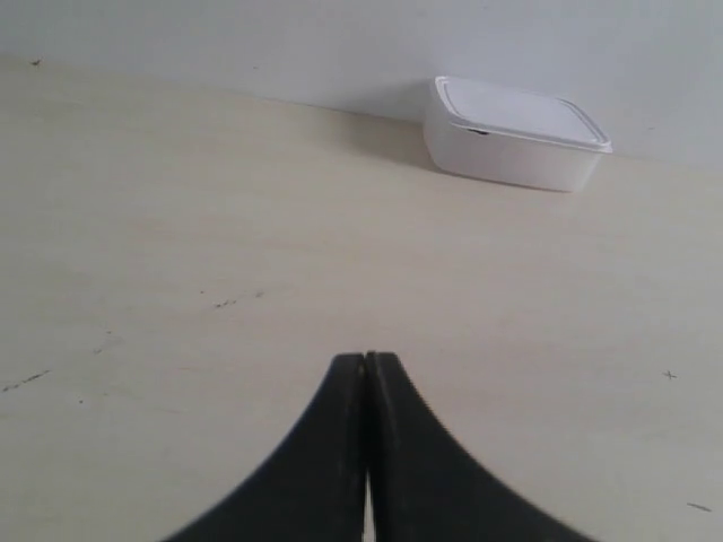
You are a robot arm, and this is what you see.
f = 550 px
Not the pixel distance, the real one: how far is pixel column 307, row 145 from pixel column 513, row 22? Roughly is fine. Tell me briefly.
=> Roughly 27 cm in a straight line.
Pixel column 212, row 481 nearer to the lens than pixel column 312, row 417? True or false?
=> false
How far back from the lens is pixel column 307, row 145? Roughly is fine. Tell me briefly.
=> Roughly 58 cm from the viewpoint.
Guess how far pixel column 440, row 303 is from the lens. Roughly is fine. Tell me briefly.
=> Depth: 42 cm.
Order pixel column 176, row 199 and pixel column 567, row 136 by distance to the camera: which is closest? Tell me briefly.
=> Pixel column 176, row 199.
How far into the scene is pixel column 513, row 22, counting from the camera? Roughly is fine. Tell me briefly.
=> It's 62 cm away.
